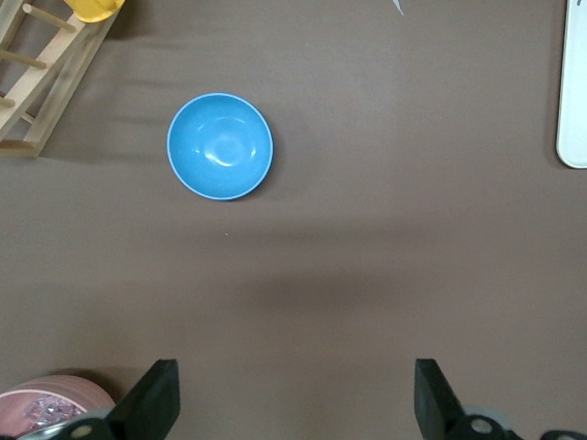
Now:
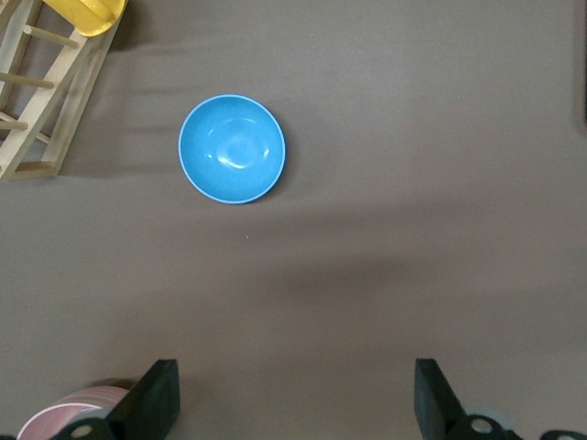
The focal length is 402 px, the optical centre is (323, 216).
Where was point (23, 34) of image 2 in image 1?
[19, 12]
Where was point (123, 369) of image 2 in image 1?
[87, 359]
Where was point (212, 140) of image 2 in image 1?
[201, 136]
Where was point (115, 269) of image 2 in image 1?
[89, 256]
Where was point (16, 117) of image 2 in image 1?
[1, 94]
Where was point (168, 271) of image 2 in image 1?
[144, 262]
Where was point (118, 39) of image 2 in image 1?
[115, 28]
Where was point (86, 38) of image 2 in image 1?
[84, 24]
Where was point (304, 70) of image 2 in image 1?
[297, 78]
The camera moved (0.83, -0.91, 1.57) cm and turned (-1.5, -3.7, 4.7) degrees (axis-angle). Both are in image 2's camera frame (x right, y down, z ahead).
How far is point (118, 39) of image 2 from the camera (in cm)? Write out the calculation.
Match in image 1: (115, 28)
Lens distortion: small
Corrected for the turn = (115, 28) rotated by (1.5, 3.7, -4.7) degrees = (130, 38)
Shift in x = 130 - 118 = 12 px
Pixels from centre = 130 - 323 = -193 px
Depth = (focal length * move right - pixels from centre * move ahead) / shift = (402 * 0.83 - (-193) * 1.57) / 12 = (333.66 - (-303.01)) / 12 = 636.67 / 12 = 53.1 cm
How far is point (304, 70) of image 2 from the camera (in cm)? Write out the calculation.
Match in image 1: (297, 78)
Lens distortion: small
Corrected for the turn = (297, 78) rotated by (1.5, 3.7, -4.7) degrees = (311, 68)
Shift in x = 311 - 304 = 7 px, too small to triangulate
Depth: about 52.3 cm
